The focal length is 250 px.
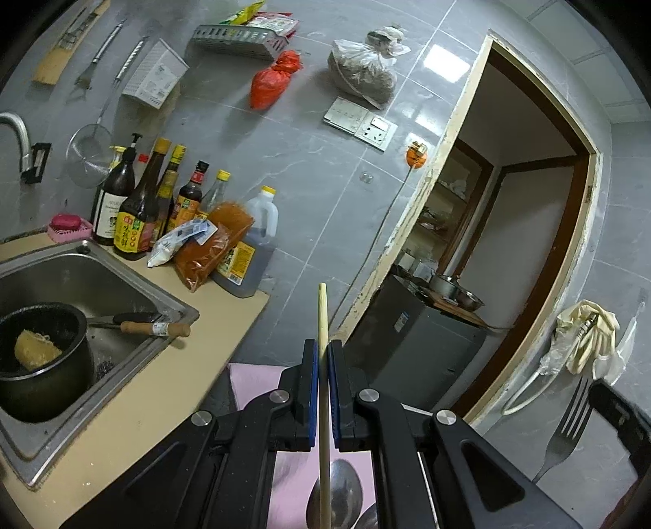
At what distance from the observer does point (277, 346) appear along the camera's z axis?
701mm

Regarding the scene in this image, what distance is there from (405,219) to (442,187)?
1517 mm

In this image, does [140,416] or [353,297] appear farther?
[353,297]

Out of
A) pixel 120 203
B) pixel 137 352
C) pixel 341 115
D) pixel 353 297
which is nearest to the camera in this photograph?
pixel 137 352

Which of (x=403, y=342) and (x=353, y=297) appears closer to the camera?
(x=353, y=297)

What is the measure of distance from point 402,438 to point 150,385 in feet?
0.99

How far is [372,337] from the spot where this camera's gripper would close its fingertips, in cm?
132.4

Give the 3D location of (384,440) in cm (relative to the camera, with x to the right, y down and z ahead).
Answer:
(1.7, 4.3, 5.7)

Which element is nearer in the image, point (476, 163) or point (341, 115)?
point (341, 115)

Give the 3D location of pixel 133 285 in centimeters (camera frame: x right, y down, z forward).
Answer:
(-35.8, 0.3, 37.8)

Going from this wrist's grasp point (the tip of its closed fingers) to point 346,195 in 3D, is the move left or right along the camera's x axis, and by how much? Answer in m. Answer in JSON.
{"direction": "right", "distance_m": 0.061}

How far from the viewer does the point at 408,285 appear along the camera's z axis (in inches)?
52.13

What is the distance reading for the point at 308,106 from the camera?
51.9 cm

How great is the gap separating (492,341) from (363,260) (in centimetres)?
98.9

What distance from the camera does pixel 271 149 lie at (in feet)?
1.82

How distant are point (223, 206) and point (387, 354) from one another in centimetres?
98.0

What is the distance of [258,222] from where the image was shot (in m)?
0.53

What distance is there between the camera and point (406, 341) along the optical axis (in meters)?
1.08

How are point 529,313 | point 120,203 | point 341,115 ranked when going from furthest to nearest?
point 529,313 > point 341,115 > point 120,203

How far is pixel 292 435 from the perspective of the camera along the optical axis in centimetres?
6.5

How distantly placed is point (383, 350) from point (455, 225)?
129.4 cm

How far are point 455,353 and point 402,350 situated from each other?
0.32m

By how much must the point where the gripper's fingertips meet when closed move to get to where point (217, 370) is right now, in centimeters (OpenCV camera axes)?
(-15.2, 9.2, 19.5)

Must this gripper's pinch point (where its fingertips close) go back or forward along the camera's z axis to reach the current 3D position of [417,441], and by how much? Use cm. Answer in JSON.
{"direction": "back", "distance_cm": 6.9}

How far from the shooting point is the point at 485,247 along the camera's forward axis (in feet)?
4.93

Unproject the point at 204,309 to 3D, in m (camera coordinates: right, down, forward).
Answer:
(-0.225, 0.051, 0.445)

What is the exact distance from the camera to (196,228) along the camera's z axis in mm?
486
